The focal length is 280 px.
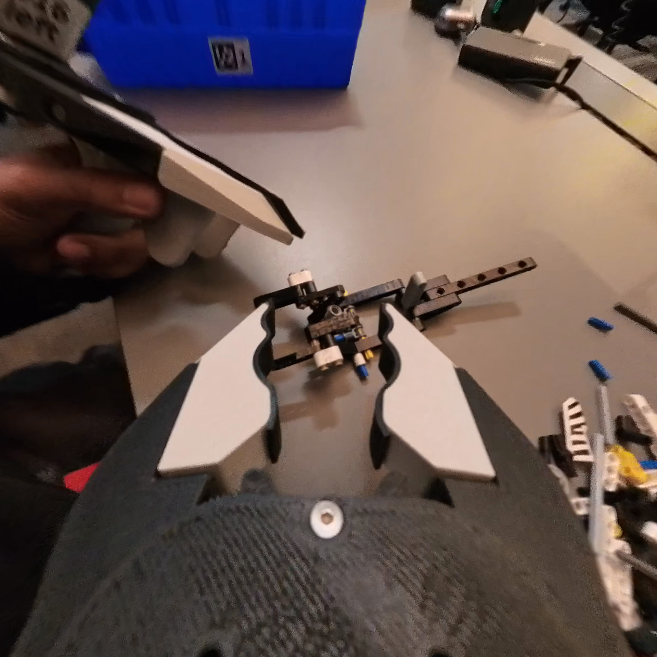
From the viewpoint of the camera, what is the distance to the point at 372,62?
36.8 centimetres

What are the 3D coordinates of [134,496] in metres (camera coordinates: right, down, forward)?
(-0.040, 0.034, 0.057)

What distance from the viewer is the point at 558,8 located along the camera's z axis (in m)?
2.23

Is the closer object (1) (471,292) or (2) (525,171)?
(1) (471,292)

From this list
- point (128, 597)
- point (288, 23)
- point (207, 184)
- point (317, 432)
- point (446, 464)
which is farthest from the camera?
point (288, 23)

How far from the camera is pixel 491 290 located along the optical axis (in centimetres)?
22.3

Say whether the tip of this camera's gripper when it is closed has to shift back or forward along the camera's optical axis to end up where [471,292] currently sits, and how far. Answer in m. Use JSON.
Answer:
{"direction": "forward", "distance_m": 0.068}

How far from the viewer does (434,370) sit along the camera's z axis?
0.09 metres

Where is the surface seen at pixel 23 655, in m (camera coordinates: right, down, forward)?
(-0.044, 0.047, 0.039)

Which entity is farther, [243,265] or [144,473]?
[243,265]

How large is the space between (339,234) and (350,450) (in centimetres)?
16.8

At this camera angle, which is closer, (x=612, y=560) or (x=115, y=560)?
(x=115, y=560)

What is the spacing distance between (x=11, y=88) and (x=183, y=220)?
0.07 metres

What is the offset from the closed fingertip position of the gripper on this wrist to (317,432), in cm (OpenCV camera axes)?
(-0.7, 7.7, 1.4)

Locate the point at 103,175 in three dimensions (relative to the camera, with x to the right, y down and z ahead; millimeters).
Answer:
(-104, -71, 128)

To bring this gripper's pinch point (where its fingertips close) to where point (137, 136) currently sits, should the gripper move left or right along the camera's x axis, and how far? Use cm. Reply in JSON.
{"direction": "left", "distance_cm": 7.8}

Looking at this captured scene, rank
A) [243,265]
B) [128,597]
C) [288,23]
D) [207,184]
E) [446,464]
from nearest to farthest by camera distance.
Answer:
[128,597] → [446,464] → [207,184] → [243,265] → [288,23]

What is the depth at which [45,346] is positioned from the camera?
2.832 feet

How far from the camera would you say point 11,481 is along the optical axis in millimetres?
176

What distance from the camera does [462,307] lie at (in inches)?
8.44

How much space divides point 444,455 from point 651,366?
0.837ft

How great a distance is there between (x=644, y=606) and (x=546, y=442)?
7.7 centimetres

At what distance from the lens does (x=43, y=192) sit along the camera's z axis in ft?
0.42

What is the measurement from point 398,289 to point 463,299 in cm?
5.9

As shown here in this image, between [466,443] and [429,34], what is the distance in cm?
60.5

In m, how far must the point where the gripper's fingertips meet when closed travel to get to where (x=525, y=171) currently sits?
0.30

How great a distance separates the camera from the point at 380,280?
0.717 ft
